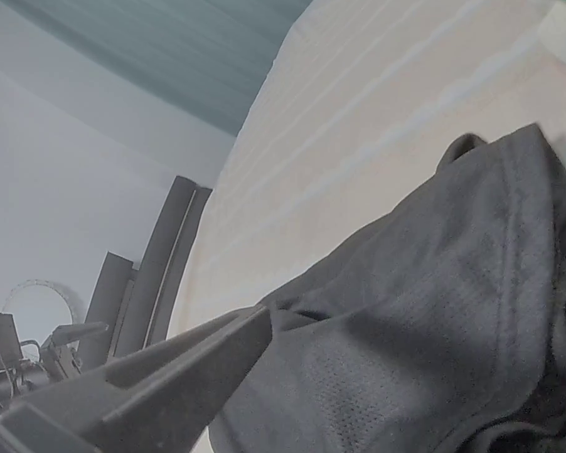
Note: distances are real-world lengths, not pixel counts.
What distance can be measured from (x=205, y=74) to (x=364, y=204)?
2.10 m

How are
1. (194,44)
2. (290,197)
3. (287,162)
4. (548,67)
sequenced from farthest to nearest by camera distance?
(194,44), (287,162), (290,197), (548,67)

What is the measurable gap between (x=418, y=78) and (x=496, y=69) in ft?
0.24

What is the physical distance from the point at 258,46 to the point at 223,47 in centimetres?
22.7

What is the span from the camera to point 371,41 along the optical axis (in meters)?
0.31

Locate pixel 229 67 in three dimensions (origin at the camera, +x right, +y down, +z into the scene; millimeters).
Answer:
(-374, -931, 1900)

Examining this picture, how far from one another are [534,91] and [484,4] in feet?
0.33

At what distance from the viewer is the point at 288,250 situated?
30.4 cm

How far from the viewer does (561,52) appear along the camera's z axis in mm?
86

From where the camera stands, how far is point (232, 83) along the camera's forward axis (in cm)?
201.4

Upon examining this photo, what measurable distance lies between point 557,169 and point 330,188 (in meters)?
0.20

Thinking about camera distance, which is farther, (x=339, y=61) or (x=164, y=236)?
(x=164, y=236)

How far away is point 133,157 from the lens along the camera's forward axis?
2.22 m

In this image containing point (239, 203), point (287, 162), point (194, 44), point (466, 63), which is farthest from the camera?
point (194, 44)

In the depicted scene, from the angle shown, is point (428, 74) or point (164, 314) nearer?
point (428, 74)

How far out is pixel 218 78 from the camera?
2.01 meters

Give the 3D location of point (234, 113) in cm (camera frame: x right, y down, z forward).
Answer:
(-36.4, -76.6, 227.3)

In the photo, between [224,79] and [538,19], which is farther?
[224,79]

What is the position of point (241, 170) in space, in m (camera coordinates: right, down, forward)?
(-0.087, -0.111, 0.688)

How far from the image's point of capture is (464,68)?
15.7cm

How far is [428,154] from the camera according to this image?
0.548ft

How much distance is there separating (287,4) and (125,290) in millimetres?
1831

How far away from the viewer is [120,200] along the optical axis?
223.1 cm
